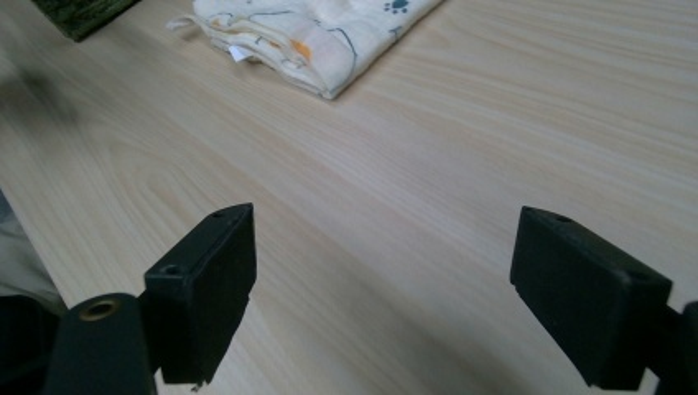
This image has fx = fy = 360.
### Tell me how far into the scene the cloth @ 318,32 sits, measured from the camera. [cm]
21.2 cm

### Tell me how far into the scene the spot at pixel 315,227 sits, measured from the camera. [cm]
16.7 cm

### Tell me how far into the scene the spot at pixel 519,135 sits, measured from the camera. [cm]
16.5 cm

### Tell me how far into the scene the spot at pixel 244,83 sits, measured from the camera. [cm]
23.6 cm

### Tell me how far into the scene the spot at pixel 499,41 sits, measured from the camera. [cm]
19.8 cm

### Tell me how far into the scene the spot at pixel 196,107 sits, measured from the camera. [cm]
23.5 cm

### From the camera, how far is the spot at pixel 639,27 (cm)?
17.9 cm

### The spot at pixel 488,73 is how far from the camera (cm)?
18.9 cm

